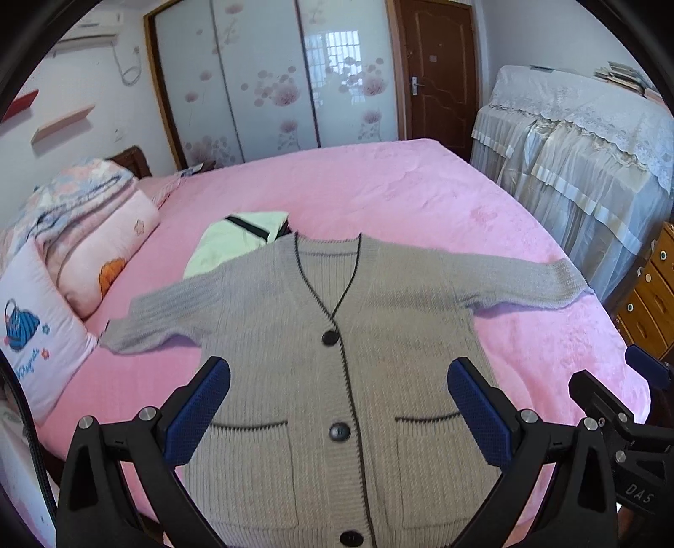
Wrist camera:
Say which is more distant from the camera: the spot at pixel 271,294 or the spot at pixel 179,393.
the spot at pixel 271,294

From this vantage point, how far off is the spot at pixel 429,415? [centimeters]
30.6 centimeters

please estimate depth for the spot at pixel 385,260
[centimeters]
54.9 centimeters

Measure the spot at pixel 271,294 to the spot at pixel 429,415, straight line. [centimeters]
36.5 centimeters

Less than 310 centimeters from the camera: is that where the spot at pixel 256,123 is? Write 1 for yes and 0 for no.
1

If I'm looking through this camera, how far away is the spot at pixel 201,140? [centimeters]
187.6 centimeters

camera to the spot at pixel 307,114 distance pls
[centimeters]
178.7 centimeters

